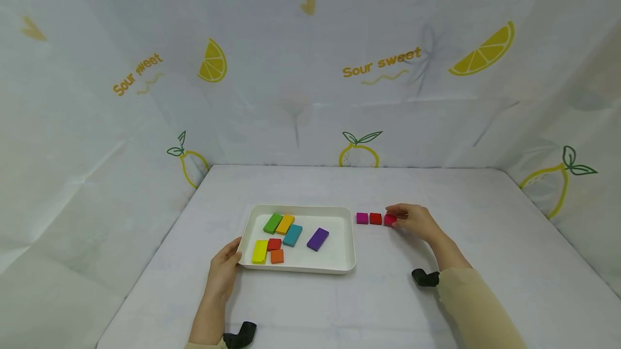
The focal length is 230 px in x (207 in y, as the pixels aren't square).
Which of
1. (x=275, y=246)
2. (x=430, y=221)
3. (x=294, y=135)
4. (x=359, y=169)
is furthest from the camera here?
(x=359, y=169)

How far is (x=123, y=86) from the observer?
0.52 m

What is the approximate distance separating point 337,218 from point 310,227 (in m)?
0.08

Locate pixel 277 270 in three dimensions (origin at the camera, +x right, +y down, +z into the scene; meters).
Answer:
(-0.061, 0.242, 0.514)

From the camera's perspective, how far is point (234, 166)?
80.5 cm

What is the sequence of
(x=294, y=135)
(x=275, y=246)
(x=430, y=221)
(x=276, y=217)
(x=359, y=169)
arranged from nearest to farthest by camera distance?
(x=430, y=221), (x=275, y=246), (x=276, y=217), (x=294, y=135), (x=359, y=169)

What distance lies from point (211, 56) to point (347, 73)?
1.053 feet

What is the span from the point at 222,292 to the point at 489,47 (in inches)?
30.38

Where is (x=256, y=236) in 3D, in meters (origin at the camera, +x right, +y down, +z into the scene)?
(-0.121, 0.175, 0.577)

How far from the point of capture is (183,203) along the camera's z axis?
2.227 feet

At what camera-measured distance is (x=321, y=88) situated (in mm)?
579

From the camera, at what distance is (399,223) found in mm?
551

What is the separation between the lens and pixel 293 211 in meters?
0.64

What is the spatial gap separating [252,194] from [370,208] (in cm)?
35.5

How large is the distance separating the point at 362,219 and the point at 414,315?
0.24 metres

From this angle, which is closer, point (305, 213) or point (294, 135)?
point (305, 213)

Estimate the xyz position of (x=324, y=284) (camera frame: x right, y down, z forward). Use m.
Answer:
(0.043, 0.260, 0.484)

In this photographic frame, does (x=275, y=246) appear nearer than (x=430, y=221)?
No

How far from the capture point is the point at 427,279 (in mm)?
447

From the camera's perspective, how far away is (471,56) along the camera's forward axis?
0.50 m

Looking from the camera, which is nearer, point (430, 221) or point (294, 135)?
point (430, 221)

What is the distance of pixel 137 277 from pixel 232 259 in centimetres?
23.3

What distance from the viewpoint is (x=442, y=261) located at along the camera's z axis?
44.1 cm
